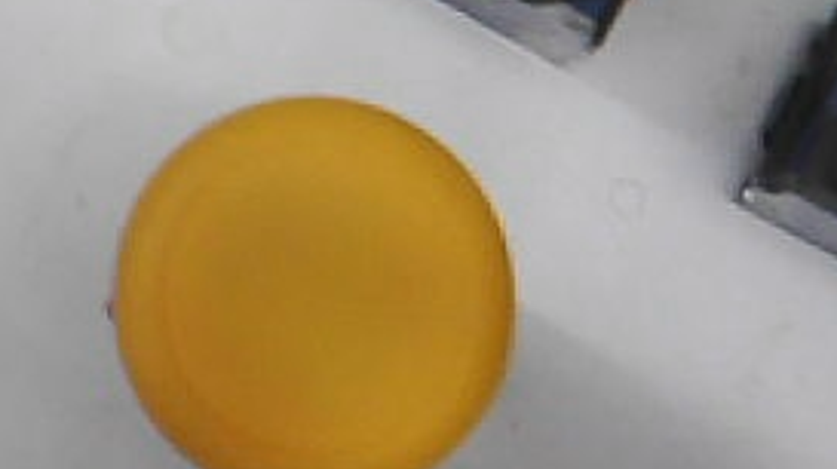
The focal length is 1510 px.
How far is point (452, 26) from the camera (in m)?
0.22
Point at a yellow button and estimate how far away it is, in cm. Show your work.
Location: (311, 265)
Opposite edges: (118, 300), (513, 300)
Size in pixels = 513 - 118 = 395 px
Actual size ≈ 3.7 cm
Distance from the camera = focal length · actual size / size in pixels = 1510 · 3.7 / 395 = 14.1 cm
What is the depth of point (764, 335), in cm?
22.3
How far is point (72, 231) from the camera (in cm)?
21.5
